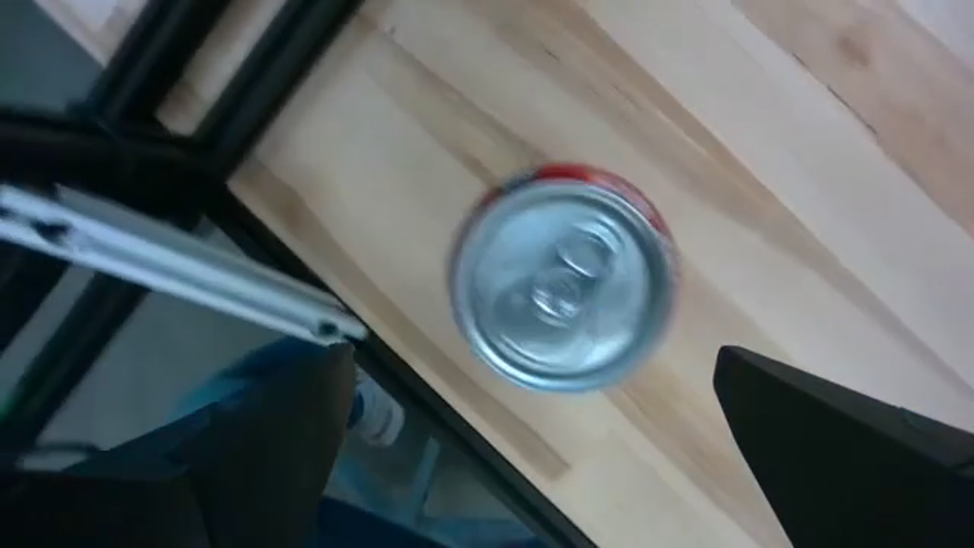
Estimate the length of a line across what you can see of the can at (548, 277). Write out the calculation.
Actual span: about 6.1 cm
Edge pixels: (449, 277), (677, 277)
Span in the image = 677 - 449 = 228 px
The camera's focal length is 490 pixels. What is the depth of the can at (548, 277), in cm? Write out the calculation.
Distance = focal length * actual span / span in the image = 490 * 6.1 / 228 = 13.1 cm
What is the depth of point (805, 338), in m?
0.24
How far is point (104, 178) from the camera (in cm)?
22.1
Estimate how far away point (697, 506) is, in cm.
26.5
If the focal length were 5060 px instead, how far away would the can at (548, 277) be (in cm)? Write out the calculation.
Distance = focal length * actual span / span in the image = 5060 * 6.1 / 228 = 135.4 cm
